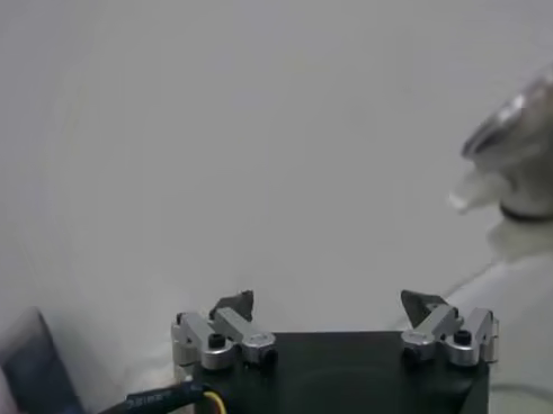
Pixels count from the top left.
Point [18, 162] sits 0.79 m from the camera.
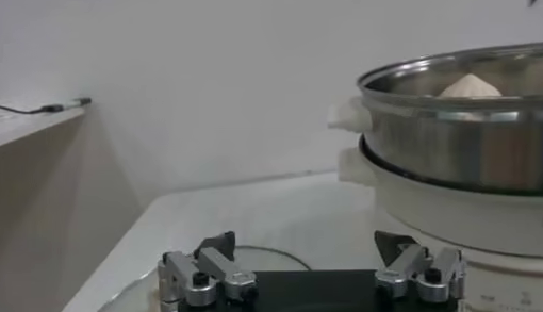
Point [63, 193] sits 0.78 m from the camera.
